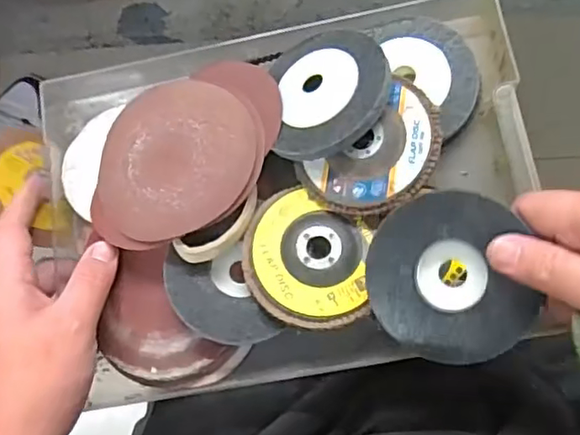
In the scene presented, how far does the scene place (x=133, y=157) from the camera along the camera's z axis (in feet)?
1.310

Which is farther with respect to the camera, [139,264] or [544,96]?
[544,96]

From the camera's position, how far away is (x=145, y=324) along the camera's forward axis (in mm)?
391

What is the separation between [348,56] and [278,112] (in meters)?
0.059

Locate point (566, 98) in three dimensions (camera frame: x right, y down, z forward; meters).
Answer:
(0.538, -0.232, 1.110)

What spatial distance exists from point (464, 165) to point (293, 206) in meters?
0.121

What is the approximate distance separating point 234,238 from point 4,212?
15.4 centimetres

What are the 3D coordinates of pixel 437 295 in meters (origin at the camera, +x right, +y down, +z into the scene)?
(0.085, 0.045, 0.332)

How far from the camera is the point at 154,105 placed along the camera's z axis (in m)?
0.408

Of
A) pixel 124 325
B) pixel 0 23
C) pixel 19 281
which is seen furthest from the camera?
pixel 0 23

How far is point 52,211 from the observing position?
409 mm

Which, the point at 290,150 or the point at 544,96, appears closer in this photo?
the point at 290,150

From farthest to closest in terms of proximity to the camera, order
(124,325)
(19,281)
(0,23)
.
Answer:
(0,23) > (124,325) > (19,281)

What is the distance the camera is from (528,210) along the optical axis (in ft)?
1.029

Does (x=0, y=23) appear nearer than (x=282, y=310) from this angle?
No

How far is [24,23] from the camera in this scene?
1.074 metres

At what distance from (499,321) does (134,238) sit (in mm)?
231

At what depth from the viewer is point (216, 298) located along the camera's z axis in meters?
0.374

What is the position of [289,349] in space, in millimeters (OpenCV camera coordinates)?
(0, 88, 385)

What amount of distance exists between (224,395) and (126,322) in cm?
8.3

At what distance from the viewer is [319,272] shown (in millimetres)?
364

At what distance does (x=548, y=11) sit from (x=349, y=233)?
91.5cm

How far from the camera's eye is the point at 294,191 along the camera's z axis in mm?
390
